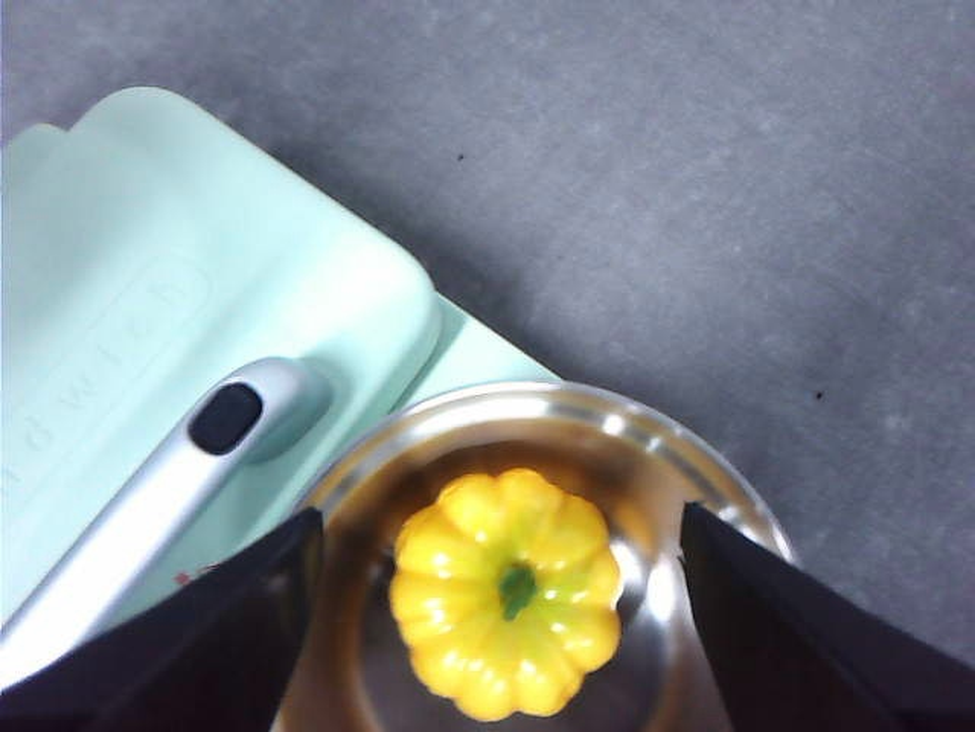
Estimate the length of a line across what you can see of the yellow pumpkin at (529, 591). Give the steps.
Actual size ≈ 7.4 cm
Edge pixels: (392, 607), (619, 581)
Size in the image = √((619 - 392)² + (607 - 581)²) = 228 px
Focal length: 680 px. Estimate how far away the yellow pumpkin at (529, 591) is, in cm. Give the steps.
Depth = focal length · actual size / size in the image = 680 · 7.4 / 228 = 22.1 cm
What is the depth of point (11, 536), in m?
0.228
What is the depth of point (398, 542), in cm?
22.7
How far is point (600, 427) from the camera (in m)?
0.205
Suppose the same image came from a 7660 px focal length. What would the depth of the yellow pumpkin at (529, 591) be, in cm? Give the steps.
Depth = focal length · actual size / size in the image = 7660 · 7.4 / 228 = 248.6 cm
